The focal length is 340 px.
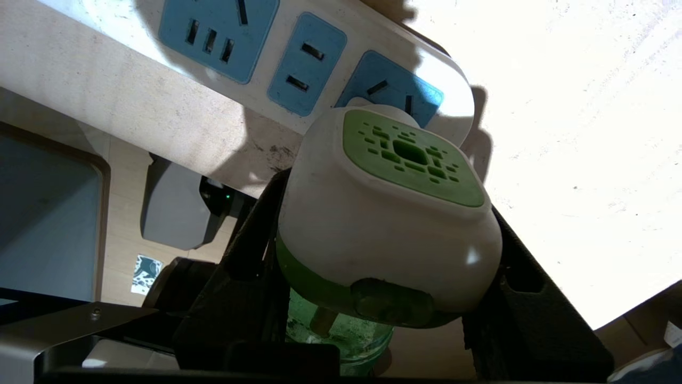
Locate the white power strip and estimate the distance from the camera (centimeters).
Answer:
(299, 58), 14.0 centimeters

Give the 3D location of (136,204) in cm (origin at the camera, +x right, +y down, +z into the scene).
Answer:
(-70.0, 3.4, 115.9)

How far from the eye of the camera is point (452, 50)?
0.147 metres

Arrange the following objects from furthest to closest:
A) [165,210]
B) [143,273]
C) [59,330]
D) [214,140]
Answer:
[143,273], [165,210], [59,330], [214,140]

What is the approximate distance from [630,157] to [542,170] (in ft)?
0.130

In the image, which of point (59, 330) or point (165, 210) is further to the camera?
point (165, 210)

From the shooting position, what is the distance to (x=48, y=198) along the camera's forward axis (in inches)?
38.33

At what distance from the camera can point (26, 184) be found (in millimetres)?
959

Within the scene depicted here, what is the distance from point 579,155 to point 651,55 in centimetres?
4.7

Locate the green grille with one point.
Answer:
(442, 183)

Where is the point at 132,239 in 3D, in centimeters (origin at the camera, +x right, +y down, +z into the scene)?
(-77.6, 16.9, 126.2)

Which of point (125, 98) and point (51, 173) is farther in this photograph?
point (51, 173)

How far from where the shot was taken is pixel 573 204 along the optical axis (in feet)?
0.587

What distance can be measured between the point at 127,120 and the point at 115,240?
1340 mm

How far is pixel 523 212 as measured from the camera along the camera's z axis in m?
0.185

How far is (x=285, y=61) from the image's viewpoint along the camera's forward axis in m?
0.140

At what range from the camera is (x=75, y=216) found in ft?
3.506

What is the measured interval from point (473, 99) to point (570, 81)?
0.040 meters

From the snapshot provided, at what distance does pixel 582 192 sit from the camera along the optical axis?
0.175 m
